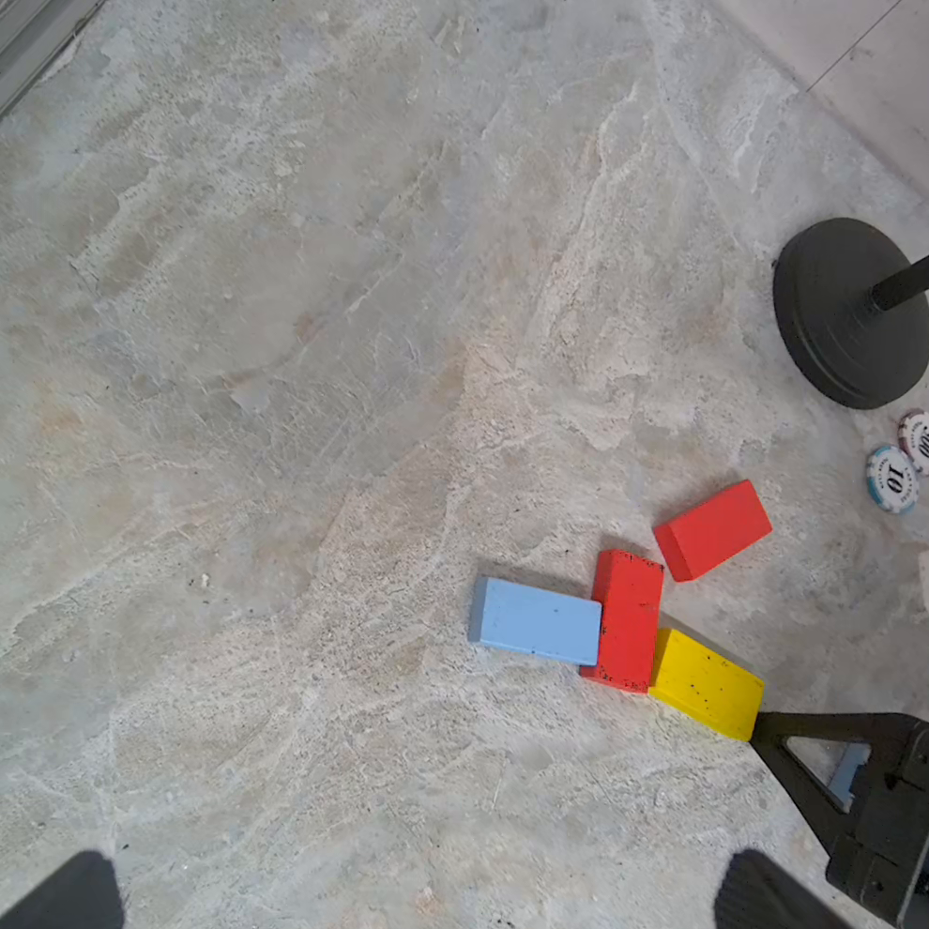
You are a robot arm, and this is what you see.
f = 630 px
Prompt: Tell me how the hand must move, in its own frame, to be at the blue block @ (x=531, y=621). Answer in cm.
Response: 5.0 cm right, 8.1 cm down, 17.0 cm forward.

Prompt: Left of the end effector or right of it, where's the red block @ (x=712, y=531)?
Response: Right.

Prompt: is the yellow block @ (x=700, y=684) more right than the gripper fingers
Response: Yes.

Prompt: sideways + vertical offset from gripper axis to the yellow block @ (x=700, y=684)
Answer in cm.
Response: 13.5 cm right, 11.7 cm down.

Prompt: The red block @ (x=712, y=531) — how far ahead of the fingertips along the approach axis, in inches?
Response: About 8.5 in.

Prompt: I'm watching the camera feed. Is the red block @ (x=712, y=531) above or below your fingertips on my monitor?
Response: Above.

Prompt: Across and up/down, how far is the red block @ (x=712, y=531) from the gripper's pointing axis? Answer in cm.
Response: 14.7 cm right, 6.2 cm down.

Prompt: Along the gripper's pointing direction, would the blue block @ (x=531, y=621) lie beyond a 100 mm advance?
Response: Yes.

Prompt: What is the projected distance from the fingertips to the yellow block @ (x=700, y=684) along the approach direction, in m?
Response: About 0.172 m.

